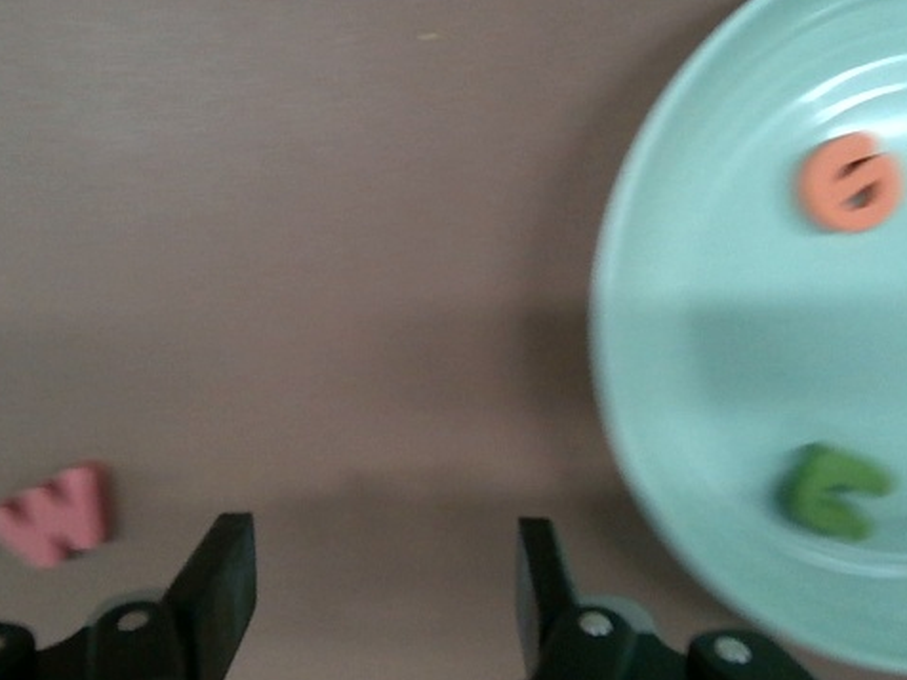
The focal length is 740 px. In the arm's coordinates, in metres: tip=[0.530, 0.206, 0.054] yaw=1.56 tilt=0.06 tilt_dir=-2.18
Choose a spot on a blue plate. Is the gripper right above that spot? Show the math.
Blue plate: pixel (761, 332)
Going straight down, the gripper lands at: (408, 469)
Gap right in the image ≈ 0.101 m
Gap up in the image ≈ 0.042 m
Image right, in the arm's axes = (cos(yaw), sin(yaw)) = (cos(1.56), sin(1.56)) = (0.011, 1.000)
Image up, in the arm's axes = (-sin(yaw), cos(yaw)) = (-1.000, 0.011)
Move = gap right × image right + gap up × image up = 0.101 × (0.011, 1.000) + 0.042 × (-1.000, 0.011) = (-0.041, 0.101) m
Goal = tip + move = (0.530, 0.206) + (-0.041, 0.101) = (0.489, 0.307) m
Length of the move = √((-0.041)² + 0.101²) = 0.109 m
Lined up (within 0.02 m)? 0.109 ≥ 0.02, so no
